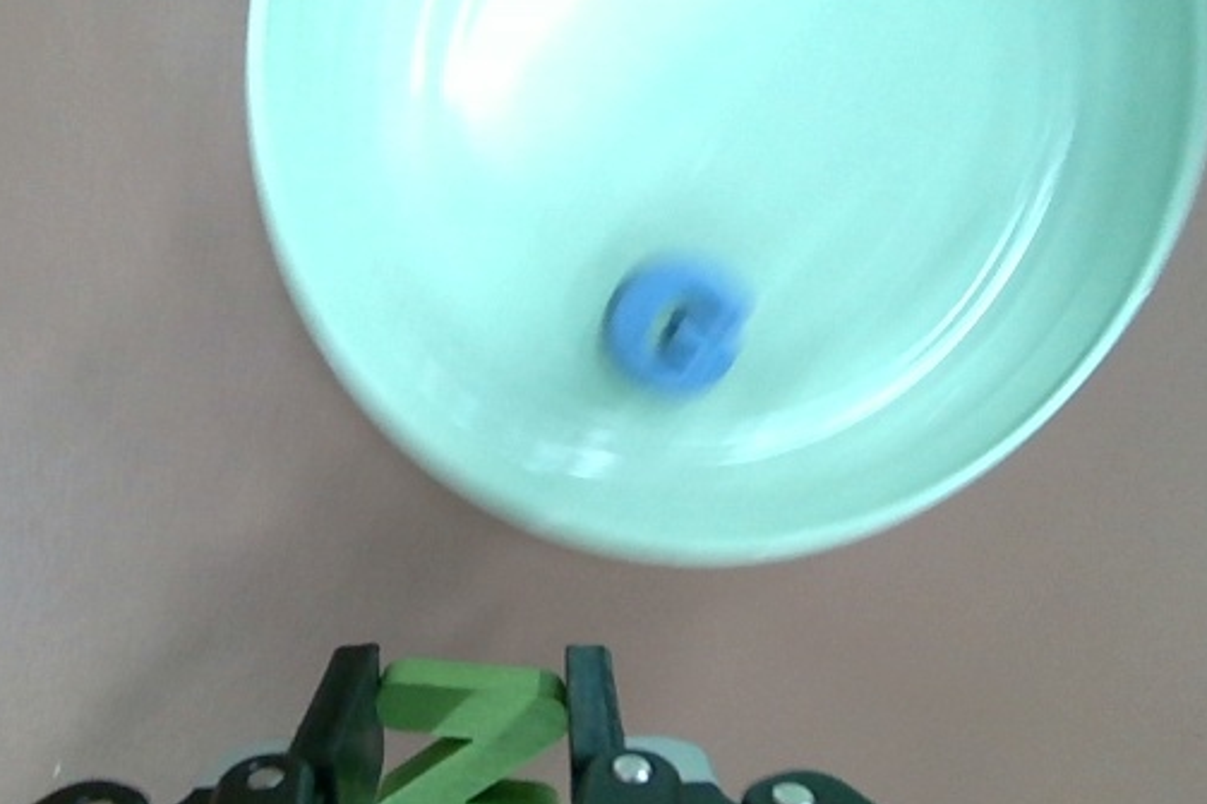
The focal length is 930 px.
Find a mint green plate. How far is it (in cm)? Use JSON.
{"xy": [869, 42], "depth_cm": 20.7}
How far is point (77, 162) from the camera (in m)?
0.202
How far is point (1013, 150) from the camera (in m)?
0.212
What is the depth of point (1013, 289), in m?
0.214
